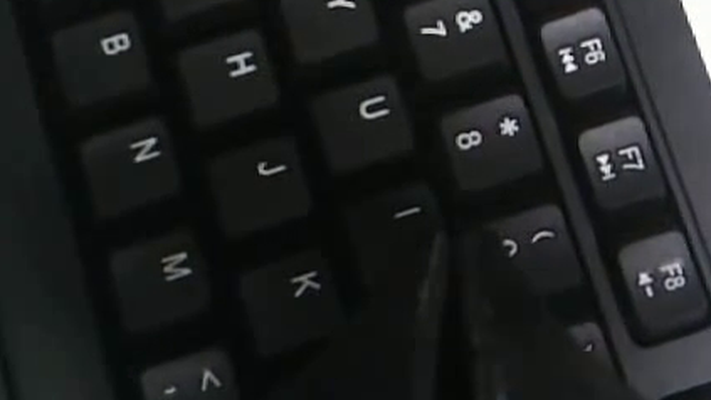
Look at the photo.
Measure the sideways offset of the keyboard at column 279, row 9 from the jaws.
left: 1.1 in
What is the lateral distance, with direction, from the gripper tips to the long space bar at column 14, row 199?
left: 2.8 in
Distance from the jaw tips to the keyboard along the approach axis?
approx. 1.4 in
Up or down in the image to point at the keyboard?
up
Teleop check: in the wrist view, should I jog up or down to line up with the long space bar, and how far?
up: 0.4 in
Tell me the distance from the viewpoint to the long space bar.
approx. 5.4 in
